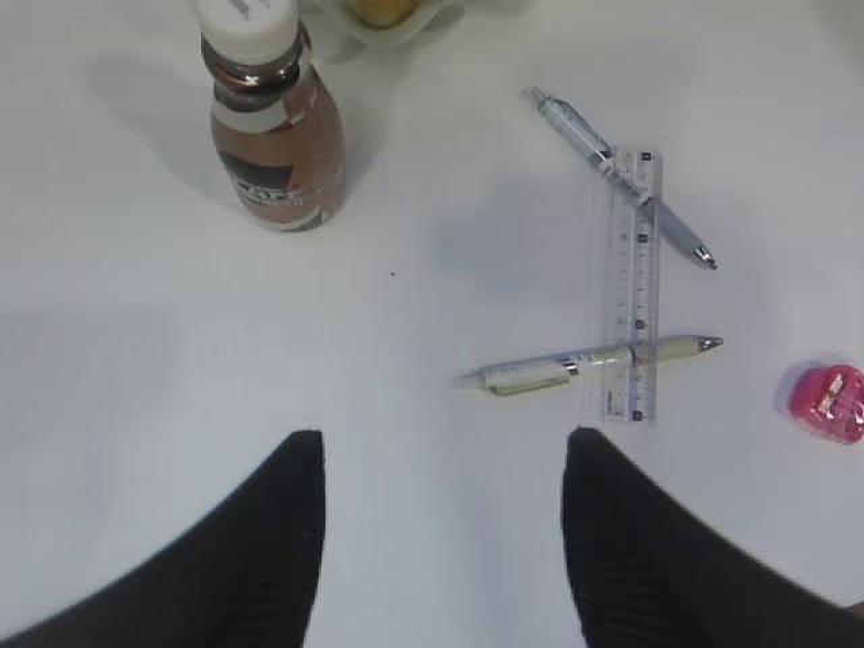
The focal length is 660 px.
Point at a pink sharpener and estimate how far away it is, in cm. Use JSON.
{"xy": [826, 401], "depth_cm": 36.2}
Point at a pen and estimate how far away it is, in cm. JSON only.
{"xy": [556, 111], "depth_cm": 39.2}
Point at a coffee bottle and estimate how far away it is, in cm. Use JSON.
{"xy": [274, 122], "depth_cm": 25.7}
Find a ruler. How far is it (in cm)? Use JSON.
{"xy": [623, 397], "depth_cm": 36.2}
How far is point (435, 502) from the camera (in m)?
0.34
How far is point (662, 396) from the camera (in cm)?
36.7
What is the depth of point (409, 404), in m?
0.35
